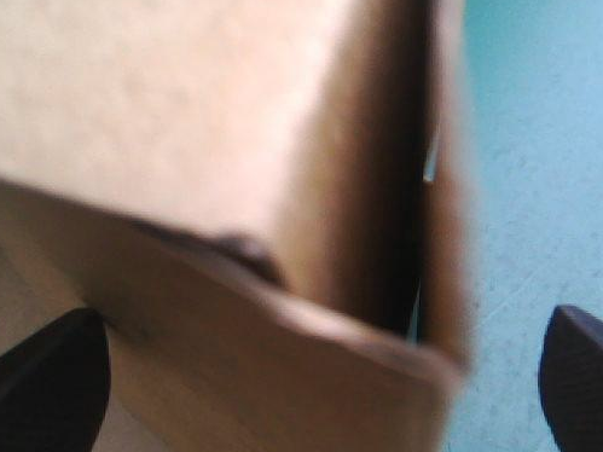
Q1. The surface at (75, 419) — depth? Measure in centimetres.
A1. approximately 11.0 centimetres

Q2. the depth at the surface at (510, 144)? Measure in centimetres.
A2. approximately 26.5 centimetres

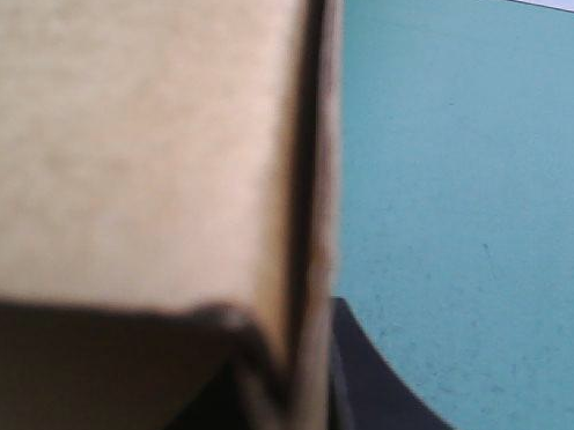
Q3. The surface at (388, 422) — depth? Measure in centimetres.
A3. approximately 7.6 centimetres

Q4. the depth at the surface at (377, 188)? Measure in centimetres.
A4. approximately 30.0 centimetres

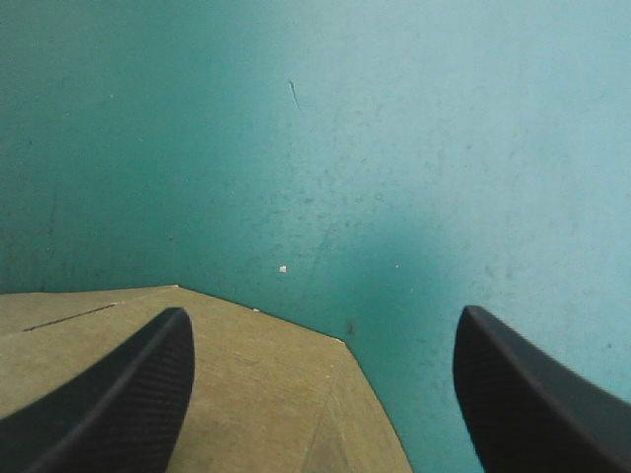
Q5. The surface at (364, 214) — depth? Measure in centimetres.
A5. approximately 27.3 centimetres

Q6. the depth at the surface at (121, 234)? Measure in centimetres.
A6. approximately 29.6 centimetres

